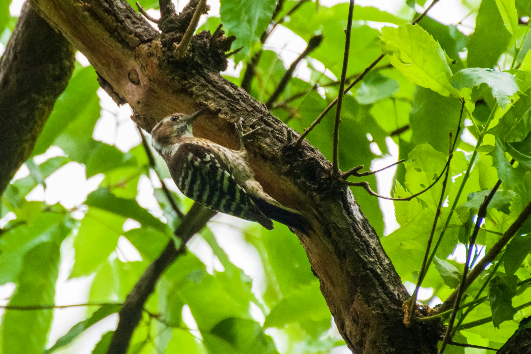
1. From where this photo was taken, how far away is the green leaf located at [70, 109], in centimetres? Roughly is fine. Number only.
45
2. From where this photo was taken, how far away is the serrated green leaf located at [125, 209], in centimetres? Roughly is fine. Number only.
42
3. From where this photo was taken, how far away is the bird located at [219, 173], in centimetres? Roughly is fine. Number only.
40
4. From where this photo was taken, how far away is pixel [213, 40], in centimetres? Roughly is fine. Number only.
34
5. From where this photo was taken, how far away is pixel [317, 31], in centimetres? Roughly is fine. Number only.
41
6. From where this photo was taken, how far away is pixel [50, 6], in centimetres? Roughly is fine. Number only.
35
